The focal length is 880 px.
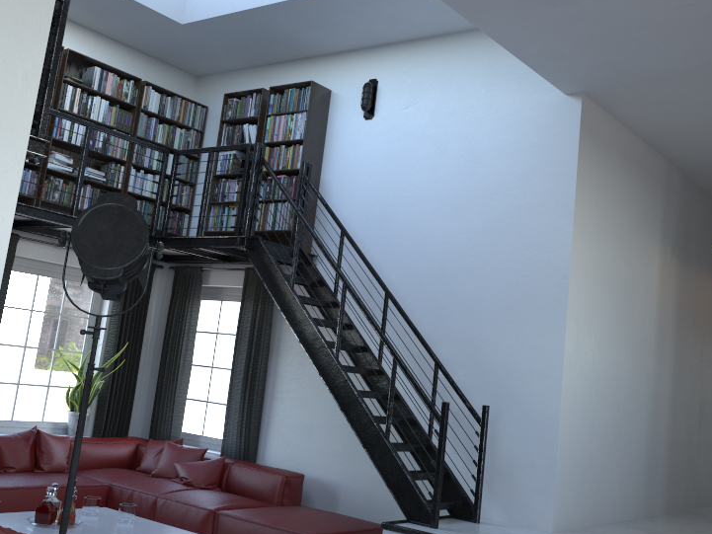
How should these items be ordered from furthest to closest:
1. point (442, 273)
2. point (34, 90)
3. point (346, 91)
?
point (346, 91) > point (442, 273) > point (34, 90)

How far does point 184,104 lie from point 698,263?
18.6 ft

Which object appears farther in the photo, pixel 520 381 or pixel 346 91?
pixel 346 91

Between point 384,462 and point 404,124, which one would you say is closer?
point 384,462

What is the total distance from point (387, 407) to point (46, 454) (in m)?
2.98

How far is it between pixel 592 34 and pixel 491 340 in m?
2.50

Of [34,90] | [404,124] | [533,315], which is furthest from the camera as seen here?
[404,124]

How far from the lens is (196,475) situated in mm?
7708

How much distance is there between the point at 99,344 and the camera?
28.2 ft

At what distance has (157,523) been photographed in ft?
21.7

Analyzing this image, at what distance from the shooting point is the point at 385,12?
24.1ft

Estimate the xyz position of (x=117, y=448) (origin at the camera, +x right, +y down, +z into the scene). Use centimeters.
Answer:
(-226, 171, 848)

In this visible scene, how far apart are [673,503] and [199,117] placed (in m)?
6.17

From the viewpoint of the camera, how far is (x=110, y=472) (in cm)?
801

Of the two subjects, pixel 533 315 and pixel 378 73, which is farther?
pixel 378 73

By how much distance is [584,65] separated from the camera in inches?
244

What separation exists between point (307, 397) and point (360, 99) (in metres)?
2.79

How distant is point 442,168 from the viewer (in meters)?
7.45

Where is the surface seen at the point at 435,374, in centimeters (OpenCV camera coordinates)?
(61, 83, 681)

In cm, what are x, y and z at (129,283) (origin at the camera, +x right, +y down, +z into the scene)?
(-228, 16, 891)

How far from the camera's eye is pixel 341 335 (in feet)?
22.2

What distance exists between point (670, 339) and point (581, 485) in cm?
229

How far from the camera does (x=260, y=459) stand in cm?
817
